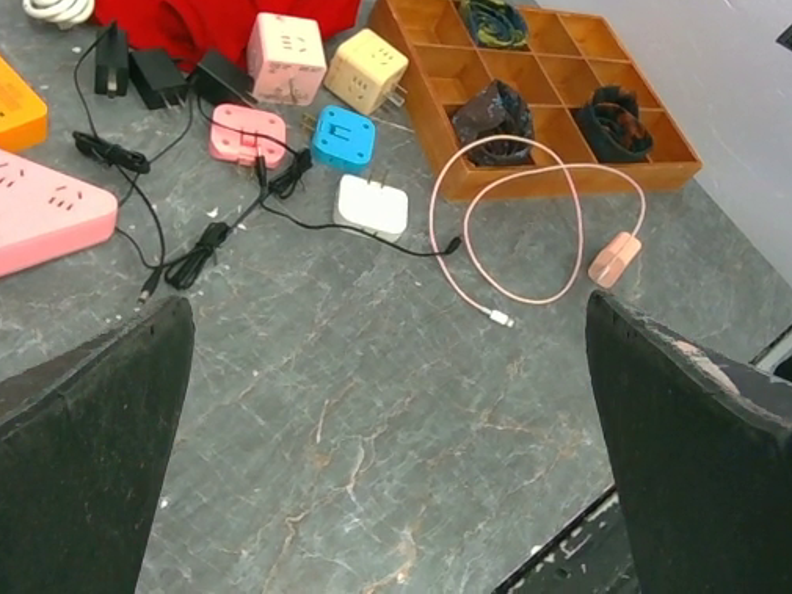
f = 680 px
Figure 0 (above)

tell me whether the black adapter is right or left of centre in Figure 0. left
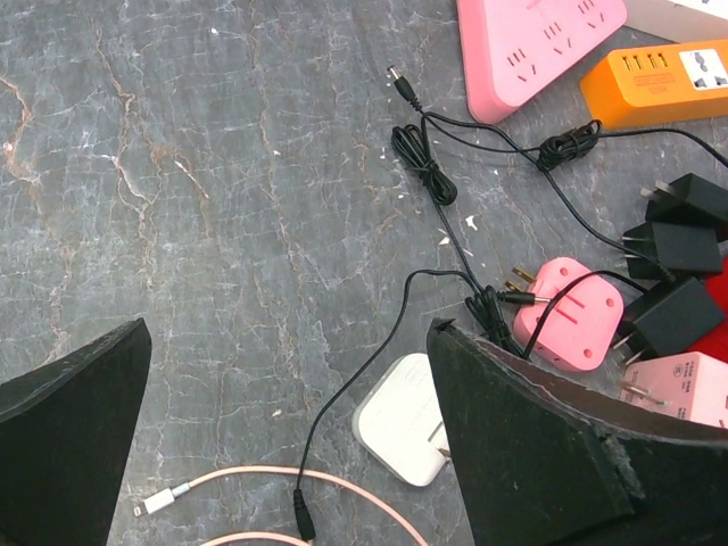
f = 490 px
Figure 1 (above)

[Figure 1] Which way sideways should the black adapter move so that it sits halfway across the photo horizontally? left
